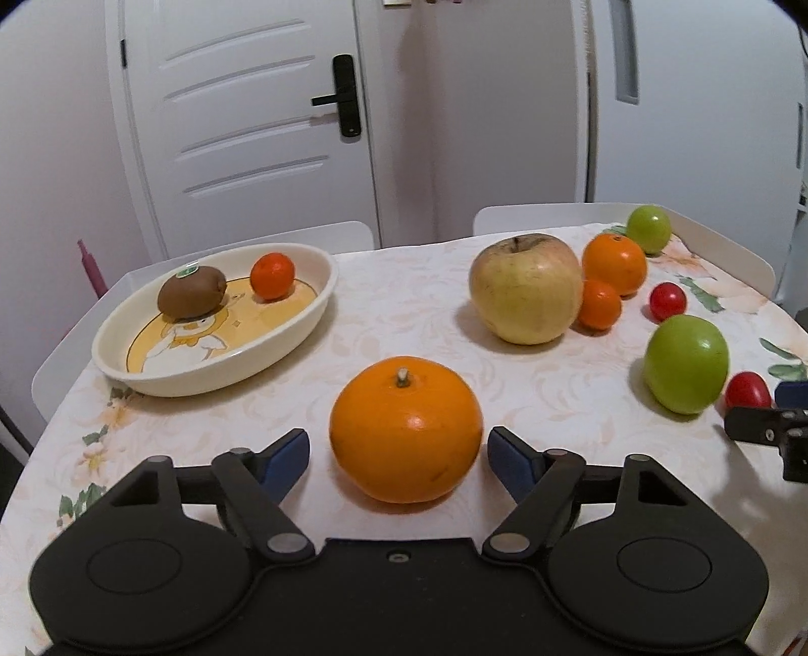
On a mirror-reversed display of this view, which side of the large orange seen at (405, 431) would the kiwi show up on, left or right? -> Right.
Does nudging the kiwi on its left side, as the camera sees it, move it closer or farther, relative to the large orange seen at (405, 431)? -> Closer.
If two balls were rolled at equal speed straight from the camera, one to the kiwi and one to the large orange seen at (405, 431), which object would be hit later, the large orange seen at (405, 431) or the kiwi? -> The kiwi.
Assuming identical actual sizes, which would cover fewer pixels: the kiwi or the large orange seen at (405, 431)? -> The kiwi.
